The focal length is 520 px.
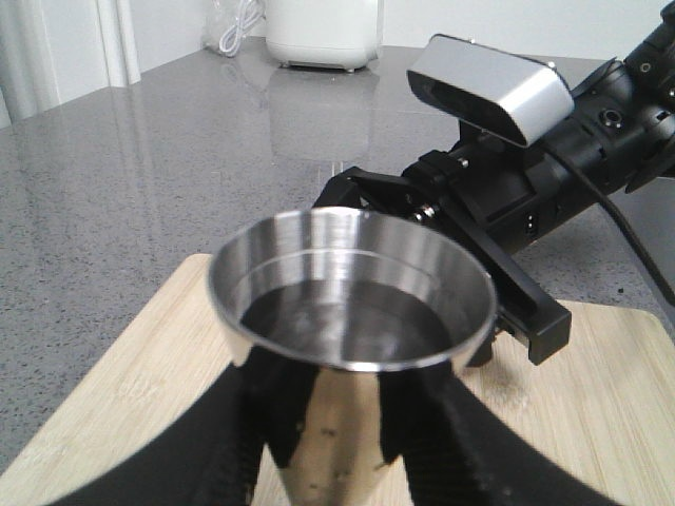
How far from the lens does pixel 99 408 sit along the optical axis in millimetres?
213

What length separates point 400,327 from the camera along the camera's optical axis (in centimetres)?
10.1

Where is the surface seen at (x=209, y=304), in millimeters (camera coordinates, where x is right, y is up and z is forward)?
(-69, -38, 278)

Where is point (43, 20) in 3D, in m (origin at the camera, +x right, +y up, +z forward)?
(-0.352, 0.253, 0.628)

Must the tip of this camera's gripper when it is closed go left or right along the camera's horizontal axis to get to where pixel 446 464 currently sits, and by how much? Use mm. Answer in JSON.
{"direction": "right", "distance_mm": 19}

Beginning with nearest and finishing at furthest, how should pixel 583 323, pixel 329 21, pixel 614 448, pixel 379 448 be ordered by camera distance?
pixel 379 448, pixel 614 448, pixel 583 323, pixel 329 21

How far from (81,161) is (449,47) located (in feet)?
1.327

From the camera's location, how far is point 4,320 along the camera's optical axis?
0.287 meters

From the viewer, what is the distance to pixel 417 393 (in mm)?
75

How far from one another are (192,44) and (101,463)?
946 mm

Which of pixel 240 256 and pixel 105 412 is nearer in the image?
pixel 240 256

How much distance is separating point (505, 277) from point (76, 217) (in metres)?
0.329

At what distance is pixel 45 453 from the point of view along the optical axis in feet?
0.631

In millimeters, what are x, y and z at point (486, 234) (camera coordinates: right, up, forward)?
(70, -1, 244)

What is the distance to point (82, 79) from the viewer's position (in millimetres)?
709

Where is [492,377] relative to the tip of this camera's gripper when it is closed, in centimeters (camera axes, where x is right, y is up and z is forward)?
(7.1, -3.4, 12.4)

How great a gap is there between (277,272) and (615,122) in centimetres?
24.1

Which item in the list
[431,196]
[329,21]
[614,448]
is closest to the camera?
[614,448]

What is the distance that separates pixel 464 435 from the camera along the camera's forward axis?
82 mm

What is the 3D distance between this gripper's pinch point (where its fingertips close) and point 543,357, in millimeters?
117

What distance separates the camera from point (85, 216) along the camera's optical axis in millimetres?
401

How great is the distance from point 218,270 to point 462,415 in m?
0.046

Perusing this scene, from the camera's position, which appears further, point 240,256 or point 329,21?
point 329,21

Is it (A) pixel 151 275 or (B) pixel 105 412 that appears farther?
(A) pixel 151 275

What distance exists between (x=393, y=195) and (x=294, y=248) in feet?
0.583

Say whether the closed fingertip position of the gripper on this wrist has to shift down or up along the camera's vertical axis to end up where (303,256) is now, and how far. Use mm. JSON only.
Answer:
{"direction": "up", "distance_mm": 28}

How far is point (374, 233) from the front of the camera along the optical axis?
104 mm
